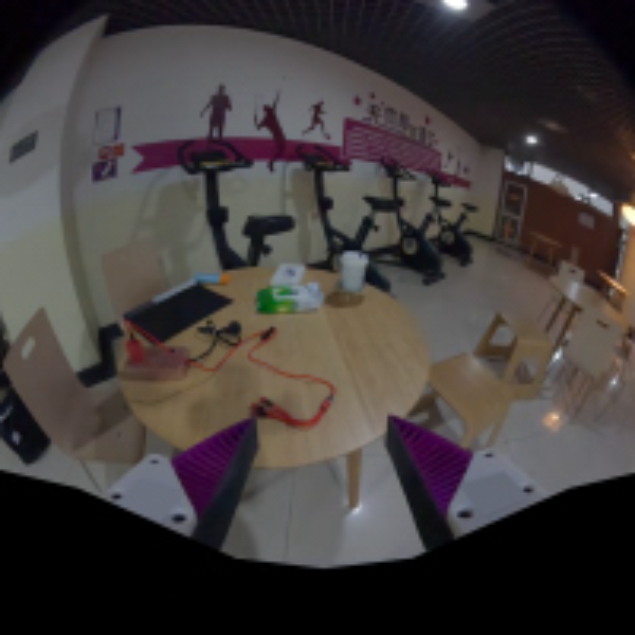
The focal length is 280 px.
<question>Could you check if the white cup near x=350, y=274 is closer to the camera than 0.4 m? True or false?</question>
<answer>false</answer>
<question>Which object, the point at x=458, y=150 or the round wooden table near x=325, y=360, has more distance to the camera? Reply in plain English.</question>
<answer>Between the point at x=458, y=150 and the round wooden table near x=325, y=360, the one lying at greater depth is the point at x=458, y=150.</answer>
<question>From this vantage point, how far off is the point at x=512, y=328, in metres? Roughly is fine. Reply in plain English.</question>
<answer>The depth of the point at x=512, y=328 is 1.5 m.</answer>
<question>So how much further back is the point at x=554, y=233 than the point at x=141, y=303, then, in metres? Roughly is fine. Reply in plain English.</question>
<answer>The point at x=554, y=233 sits deeper in the scene than the point at x=141, y=303, by 3.3 m.</answer>
